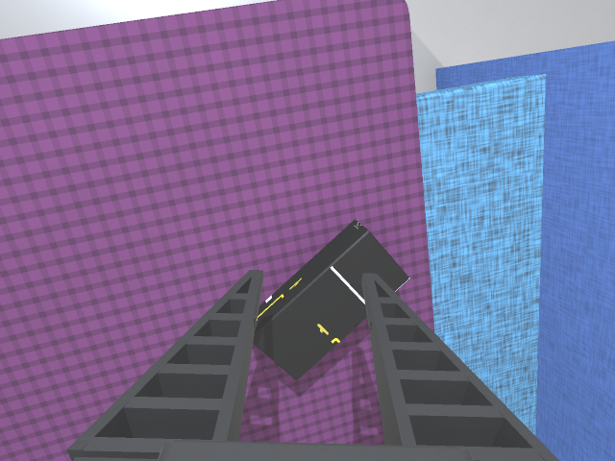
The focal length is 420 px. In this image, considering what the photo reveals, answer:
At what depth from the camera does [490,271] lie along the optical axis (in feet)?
0.848

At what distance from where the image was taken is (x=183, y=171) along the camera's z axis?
20.0 cm

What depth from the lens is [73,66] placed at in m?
0.178

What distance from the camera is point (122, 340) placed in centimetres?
21.7

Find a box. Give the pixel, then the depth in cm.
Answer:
[323,301], 21.1 cm

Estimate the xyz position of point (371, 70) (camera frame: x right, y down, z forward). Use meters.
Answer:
(0.032, -0.079, 0.206)

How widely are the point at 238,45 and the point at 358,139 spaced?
2.88 inches

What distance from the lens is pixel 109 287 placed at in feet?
0.680

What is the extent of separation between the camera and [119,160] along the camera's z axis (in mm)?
192

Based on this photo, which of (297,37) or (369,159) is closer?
(297,37)

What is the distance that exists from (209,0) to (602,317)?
2.589 ft

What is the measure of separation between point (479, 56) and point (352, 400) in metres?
0.827

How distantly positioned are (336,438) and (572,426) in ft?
2.023

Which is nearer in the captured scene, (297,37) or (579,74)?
(297,37)

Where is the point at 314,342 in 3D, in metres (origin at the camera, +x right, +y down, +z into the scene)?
(0.004, 0.058, 0.217)

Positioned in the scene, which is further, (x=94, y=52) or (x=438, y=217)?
(x=438, y=217)

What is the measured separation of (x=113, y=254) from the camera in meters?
0.203

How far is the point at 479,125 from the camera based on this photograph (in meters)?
0.229
